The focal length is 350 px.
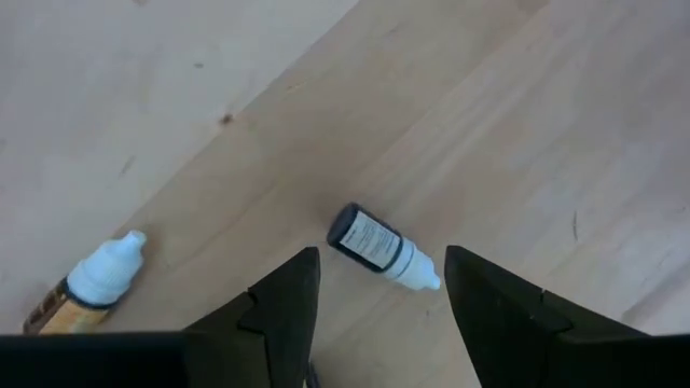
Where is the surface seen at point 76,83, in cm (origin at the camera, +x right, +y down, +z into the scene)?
(-8.8, -3.7, 11.2)

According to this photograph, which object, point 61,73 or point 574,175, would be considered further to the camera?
point 574,175

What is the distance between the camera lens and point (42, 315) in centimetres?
11.2

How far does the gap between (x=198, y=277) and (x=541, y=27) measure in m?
0.16

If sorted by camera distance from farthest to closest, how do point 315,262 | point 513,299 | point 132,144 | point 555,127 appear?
1. point 555,127
2. point 132,144
3. point 315,262
4. point 513,299

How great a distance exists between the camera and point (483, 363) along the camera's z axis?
0.08 m

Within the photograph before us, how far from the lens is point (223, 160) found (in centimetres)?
12.3

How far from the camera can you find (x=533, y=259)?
0.487 ft

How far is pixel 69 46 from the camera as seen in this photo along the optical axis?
0.11 m

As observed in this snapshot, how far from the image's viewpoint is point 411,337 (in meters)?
0.15

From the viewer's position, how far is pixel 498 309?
0.07m

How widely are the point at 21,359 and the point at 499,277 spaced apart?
0.08 m

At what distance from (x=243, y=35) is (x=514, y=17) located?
0.10 m

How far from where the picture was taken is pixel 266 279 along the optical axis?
0.08 m

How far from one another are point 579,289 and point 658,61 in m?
0.10

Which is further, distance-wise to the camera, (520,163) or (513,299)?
(520,163)

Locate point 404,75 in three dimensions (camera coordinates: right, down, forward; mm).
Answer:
(21, -44, 127)

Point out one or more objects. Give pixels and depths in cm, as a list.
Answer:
- wooden table (518, 129): 13.7 cm
